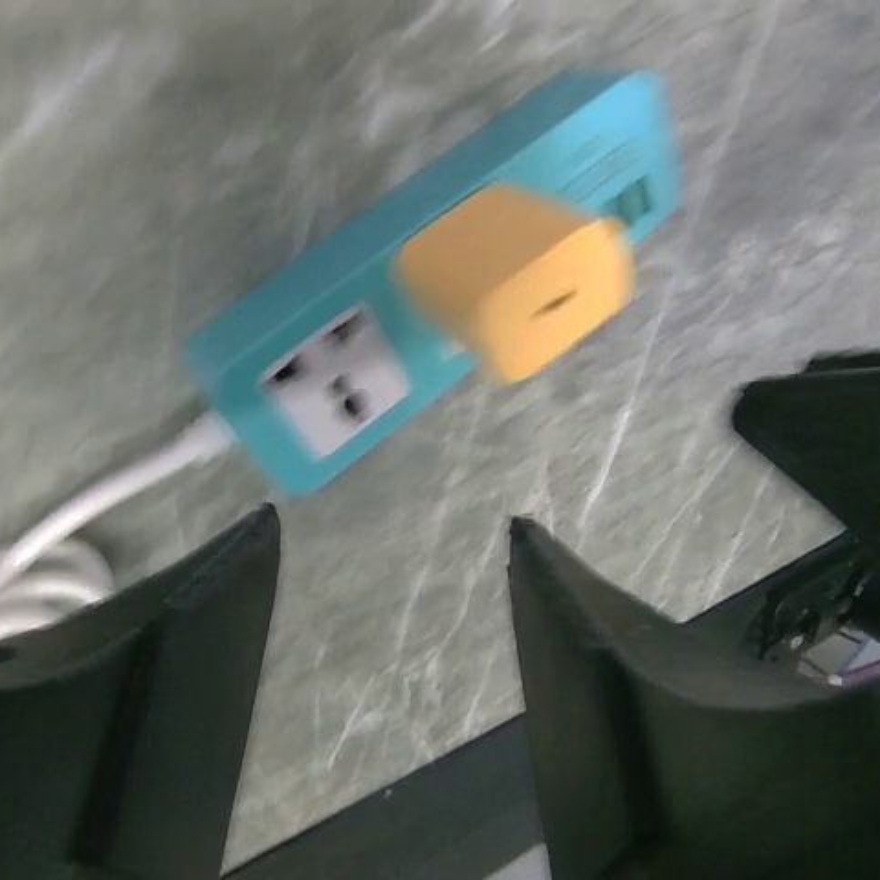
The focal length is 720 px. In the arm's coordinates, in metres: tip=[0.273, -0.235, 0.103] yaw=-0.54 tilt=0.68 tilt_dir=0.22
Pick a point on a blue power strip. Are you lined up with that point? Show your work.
Blue power strip: at (316, 365)
Spot straight below the gripper: (289, 428)
Error right in the picture ≈ 0.009 m
Error up in the picture ≈ 0.017 m
Picture right, in the arm's axes = (cos(yaw), sin(yaw)) = (cos(-0.54), sin(-0.54)) = (0.858, -0.514)
Picture up, in the arm's axes = (-sin(yaw), cos(yaw)) = (0.514, 0.858)
Move = error right * picture right + error up * picture up = 0.009 * (0.858, -0.514) + 0.017 * (0.514, 0.858) = (0.016, 0.010) m
New position = tip + move = (0.273, -0.235) + (0.016, 0.010) = (0.289, -0.225) m
Length of the move = sqrt(0.016^2 + 0.010^2) = 0.019 m
Lined up (within 0.02 m)? 0.019 < 0.02, so yes
